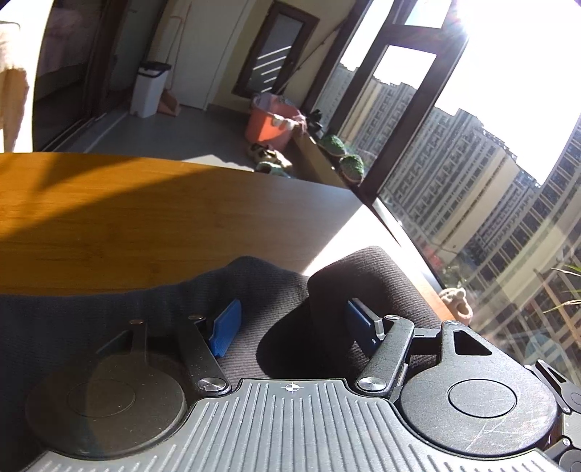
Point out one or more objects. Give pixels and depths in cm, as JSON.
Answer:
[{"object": "wooden table", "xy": [144, 226], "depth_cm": 19.2}, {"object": "dark ribbed knit garment", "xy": [367, 276], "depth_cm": 14.6}]

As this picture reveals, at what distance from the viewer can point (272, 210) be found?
285mm

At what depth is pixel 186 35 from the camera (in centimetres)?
164.2

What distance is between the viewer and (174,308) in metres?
0.135

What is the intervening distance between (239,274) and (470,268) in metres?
1.082

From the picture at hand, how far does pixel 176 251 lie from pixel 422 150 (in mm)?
1270

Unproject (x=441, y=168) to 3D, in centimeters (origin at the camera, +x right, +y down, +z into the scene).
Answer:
(67.8, -31.3, 106.0)

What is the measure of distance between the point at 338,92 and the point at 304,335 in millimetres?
2347

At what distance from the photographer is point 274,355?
130 mm

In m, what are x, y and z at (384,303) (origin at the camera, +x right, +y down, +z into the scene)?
(0.051, 0.036, 0.139)

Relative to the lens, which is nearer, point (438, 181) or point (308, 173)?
point (438, 181)

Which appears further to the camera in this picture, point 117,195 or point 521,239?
point 521,239

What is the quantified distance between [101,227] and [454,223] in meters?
1.185

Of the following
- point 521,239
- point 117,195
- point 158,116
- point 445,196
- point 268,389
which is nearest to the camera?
point 268,389

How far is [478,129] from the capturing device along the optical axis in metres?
0.891

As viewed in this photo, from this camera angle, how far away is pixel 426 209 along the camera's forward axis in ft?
3.689

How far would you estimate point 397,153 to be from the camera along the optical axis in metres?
1.235

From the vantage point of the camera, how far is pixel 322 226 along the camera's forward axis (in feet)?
1.007
